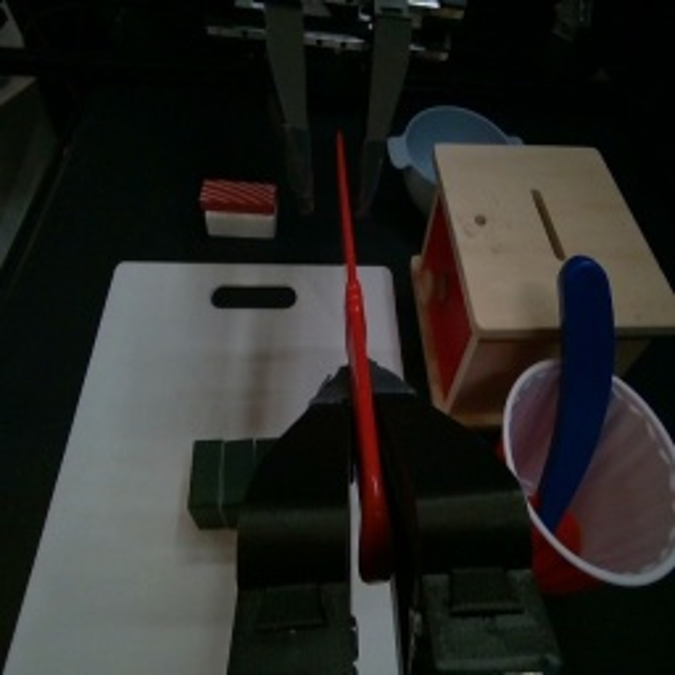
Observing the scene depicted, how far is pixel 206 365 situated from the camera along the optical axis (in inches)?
14.01

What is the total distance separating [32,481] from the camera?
301 millimetres

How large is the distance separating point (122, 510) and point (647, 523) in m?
0.327

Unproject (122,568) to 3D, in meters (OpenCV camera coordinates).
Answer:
(-0.148, 0.117, 0.279)

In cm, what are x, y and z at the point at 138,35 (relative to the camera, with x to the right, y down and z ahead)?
(-28.7, -32.3, 58.1)

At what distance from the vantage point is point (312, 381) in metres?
0.358

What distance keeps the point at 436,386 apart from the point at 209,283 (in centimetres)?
22.4

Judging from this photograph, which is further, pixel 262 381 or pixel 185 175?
pixel 185 175

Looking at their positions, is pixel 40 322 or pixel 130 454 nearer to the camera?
pixel 130 454

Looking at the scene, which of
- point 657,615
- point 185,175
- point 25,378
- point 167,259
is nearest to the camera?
point 657,615

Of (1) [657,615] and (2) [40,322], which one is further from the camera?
(2) [40,322]

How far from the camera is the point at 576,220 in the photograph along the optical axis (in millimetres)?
291

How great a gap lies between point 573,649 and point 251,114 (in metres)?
0.528

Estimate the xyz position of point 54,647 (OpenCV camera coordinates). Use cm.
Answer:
(-17.9, 14.5, 25.5)

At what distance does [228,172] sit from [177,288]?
13.8cm

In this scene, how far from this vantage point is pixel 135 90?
1.746 feet

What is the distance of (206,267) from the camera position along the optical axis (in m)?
0.405

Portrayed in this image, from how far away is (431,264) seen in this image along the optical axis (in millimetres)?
354

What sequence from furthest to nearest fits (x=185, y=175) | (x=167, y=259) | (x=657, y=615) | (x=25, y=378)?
(x=185, y=175) → (x=167, y=259) → (x=25, y=378) → (x=657, y=615)

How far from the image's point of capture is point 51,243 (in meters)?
0.405

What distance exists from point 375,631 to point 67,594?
20.5 centimetres

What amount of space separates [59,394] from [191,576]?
0.164 metres

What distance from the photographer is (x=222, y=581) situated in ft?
0.922
